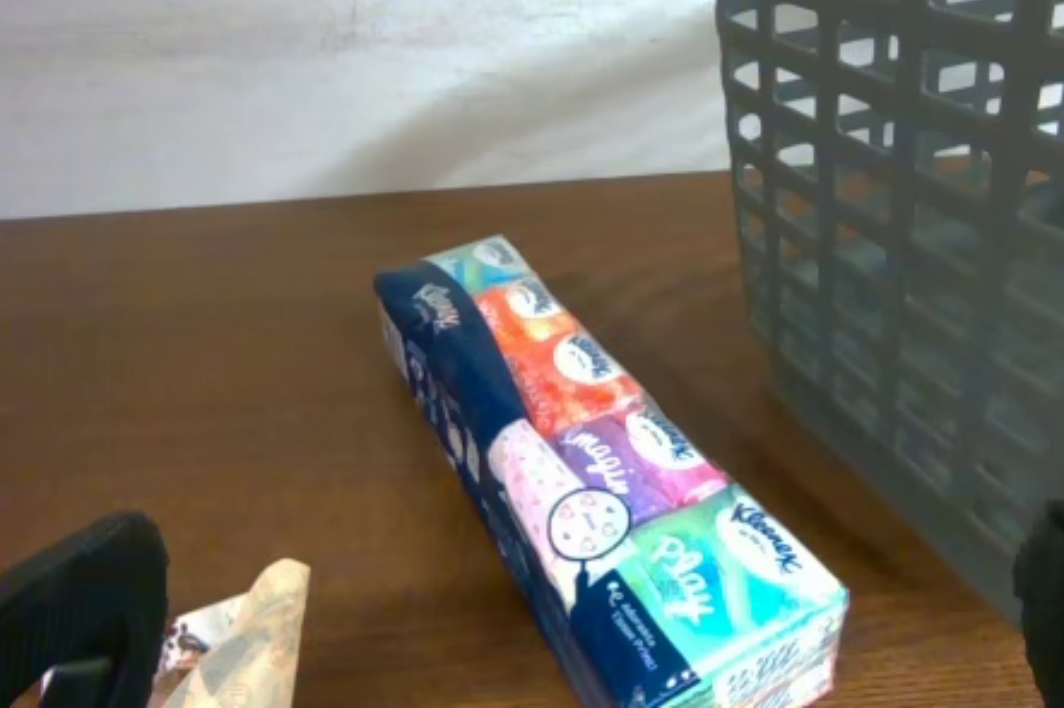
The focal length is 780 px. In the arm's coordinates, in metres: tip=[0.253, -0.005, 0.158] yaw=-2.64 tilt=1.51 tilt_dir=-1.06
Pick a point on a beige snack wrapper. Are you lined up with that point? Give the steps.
Beige snack wrapper: at (244, 622)
Going straight down, the gripper lands: below the image
Offset right in the image ≈ -0.099 m
Offset up in the image ≈ 0.057 m
Image right, in the arm's axes = (cos(yaw), sin(yaw)) = (cos(-2.64), sin(-2.64)) = (-0.877, -0.481)
Image up, in the arm's axes = (-sin(yaw), cos(yaw)) = (0.481, -0.877)
Move = offset right × image right + offset up × image up = -0.099 × (-0.877, -0.481) + 0.057 × (0.481, -0.877) = (0.114, -0.002) m
New position = tip + move = (0.253, -0.005) + (0.114, -0.002) = (0.367, -0.007) m
Length of the move = √(0.114² + (-0.002)²) = 0.114 m
Lined up (within 0.02 m)? 0.114 ≥ 0.02, so no
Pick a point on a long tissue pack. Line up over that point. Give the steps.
Long tissue pack: at (687, 603)
Going straight down, the gripper lands: below the image
Offset right in the image ≈ 0.012 m
Offset up in the image ≈ 0.079 m
Image right, in the arm's axes = (cos(yaw), sin(yaw)) = (cos(-2.64), sin(-2.64)) = (-0.877, -0.481)
Image up, in the arm's axes = (-sin(yaw), cos(yaw)) = (0.481, -0.877)
Move = offset right × image right + offset up × image up = 0.012 × (-0.877, -0.481) + 0.079 × (0.481, -0.877) = (0.027, -0.075) m
New position = tip + move = (0.253, -0.005) + (0.027, -0.075) = (0.280, -0.080) m
Length of the move = √(0.027² + (-0.075)²) = 0.080 m
Lined up before the move (within 0.02 m)? 0.080 ≥ 0.02, so no
